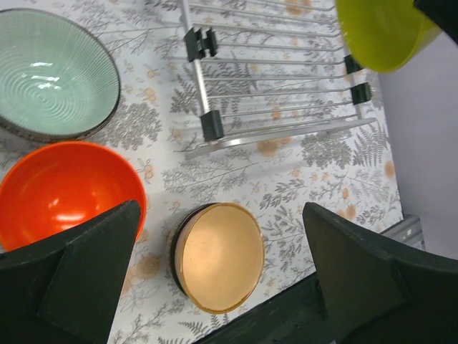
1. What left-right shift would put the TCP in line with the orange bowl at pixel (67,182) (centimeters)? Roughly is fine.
14 centimetres to the left
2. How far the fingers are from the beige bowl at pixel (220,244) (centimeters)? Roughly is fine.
22 centimetres
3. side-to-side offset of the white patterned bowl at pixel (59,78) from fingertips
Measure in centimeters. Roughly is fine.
16 centimetres to the left
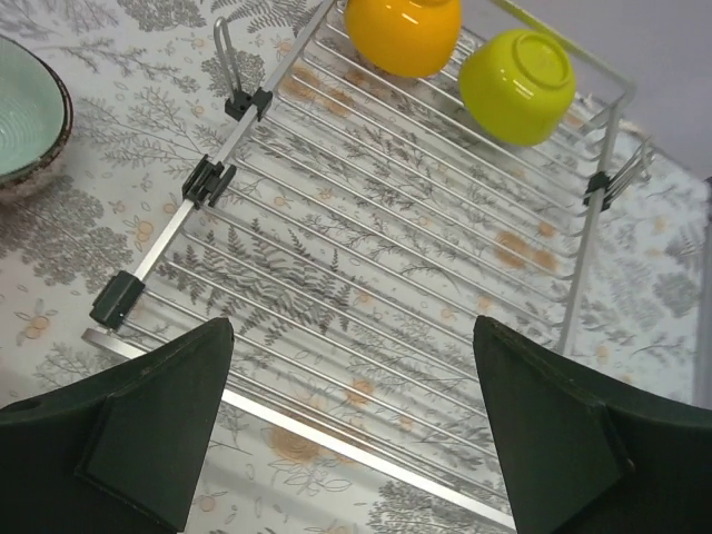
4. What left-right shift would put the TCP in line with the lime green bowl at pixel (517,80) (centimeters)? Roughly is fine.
14 centimetres to the right
